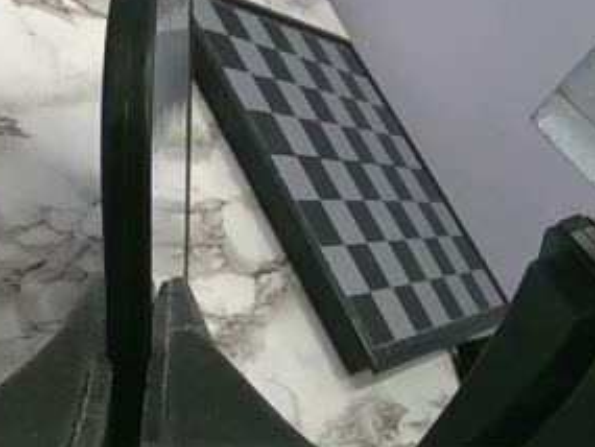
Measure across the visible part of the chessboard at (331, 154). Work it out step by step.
Physical size ≈ 31.5 cm
Endpoints: (253, 4), (434, 350)
Size in the image = √((434 − 253)² + (350 − 4)²) = 390 px
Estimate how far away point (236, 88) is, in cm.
56.5
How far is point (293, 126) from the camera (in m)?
0.600
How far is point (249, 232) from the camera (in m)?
0.511
